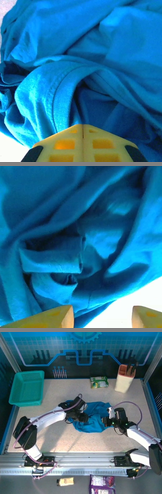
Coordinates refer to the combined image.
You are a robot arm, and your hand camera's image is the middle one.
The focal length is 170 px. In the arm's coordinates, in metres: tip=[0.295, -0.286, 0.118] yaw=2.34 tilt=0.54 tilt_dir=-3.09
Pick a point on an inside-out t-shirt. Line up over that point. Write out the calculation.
Inside-out t-shirt: at (91, 215)
Spot straight below the gripper: (76, 285)
Offset right in the image ≈ 0.009 m
Offset up in the image ≈ 0.062 m
Image right, in the arm's axes = (cos(yaw), sin(yaw)) = (cos(2.34), sin(2.34)) = (-0.696, 0.718)
Image up, in the arm's axes = (-sin(yaw), cos(yaw)) = (-0.718, -0.696)
Move = offset right × image right + offset up × image up = 0.009 × (-0.696, 0.718) + 0.062 × (-0.718, -0.696) = (-0.051, -0.037) m
Target = tip + move = (0.295, -0.286) + (-0.051, -0.037) = (0.244, -0.323) m
Distance to move = √((-0.051)² + (-0.037)²) = 0.063 m
Lined up before the move (within 0.02 m)? 0.063 ≥ 0.02, so no
